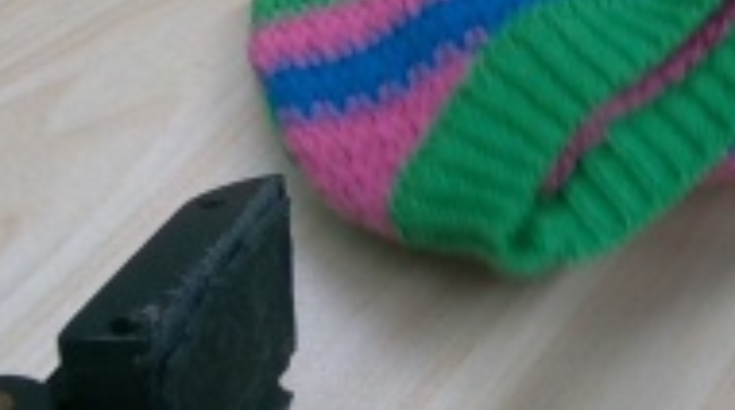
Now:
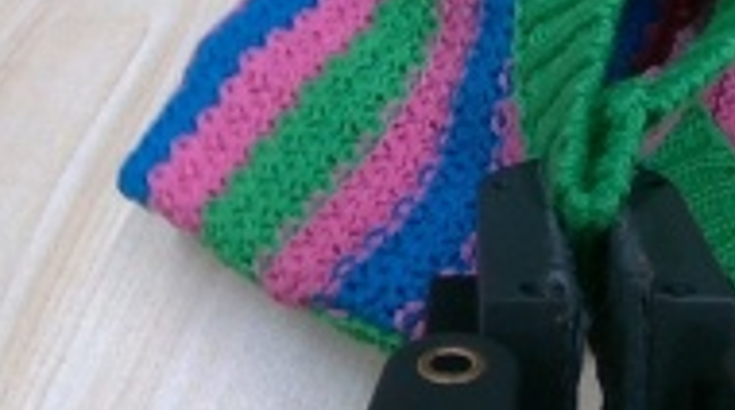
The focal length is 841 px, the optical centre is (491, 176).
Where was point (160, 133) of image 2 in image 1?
[427, 13]
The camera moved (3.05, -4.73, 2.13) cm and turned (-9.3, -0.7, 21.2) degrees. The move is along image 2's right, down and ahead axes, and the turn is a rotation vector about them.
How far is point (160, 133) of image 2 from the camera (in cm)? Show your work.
In image 1: (427, 13)
Lens distortion: small
Without the rotation = (427, 13) rotated by (9.3, 0.7, -21.2) degrees = (352, -97)
Parallax in y = -97 - 133 = -230 px
Pixels from centre = -97 - 176 = -273 px
Depth = (focal length × move down - pixels from centre × move ahead) / parallax = (841 × (-4.73) - (-273) × 2.13) / (-230) = (-3977.93 - (-581.49)) / (-230) = -3396.44 / (-230) = 14.8 cm
